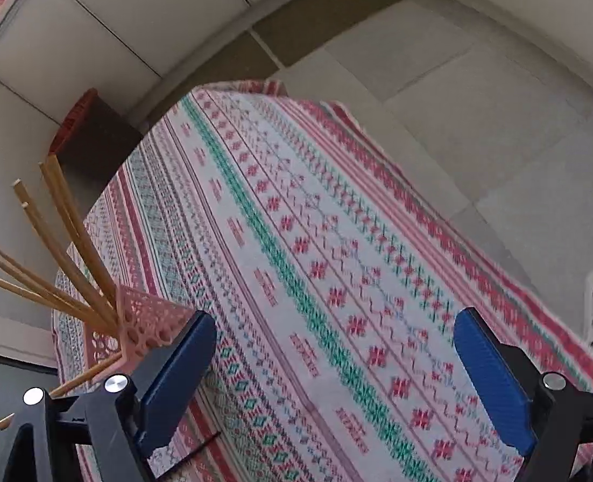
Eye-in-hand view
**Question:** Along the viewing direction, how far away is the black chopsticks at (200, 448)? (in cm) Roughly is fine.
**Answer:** The camera is 27 centimetres from the black chopsticks at (200, 448).

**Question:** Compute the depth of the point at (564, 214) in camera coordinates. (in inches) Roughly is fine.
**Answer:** 15 inches, roughly.

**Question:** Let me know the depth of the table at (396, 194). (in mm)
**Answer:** Approximately 260 millimetres.

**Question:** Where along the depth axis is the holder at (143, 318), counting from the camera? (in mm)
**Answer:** Close to 249 millimetres.

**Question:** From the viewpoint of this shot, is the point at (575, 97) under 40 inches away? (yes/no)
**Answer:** Yes

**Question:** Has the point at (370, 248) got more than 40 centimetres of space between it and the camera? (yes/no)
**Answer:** No

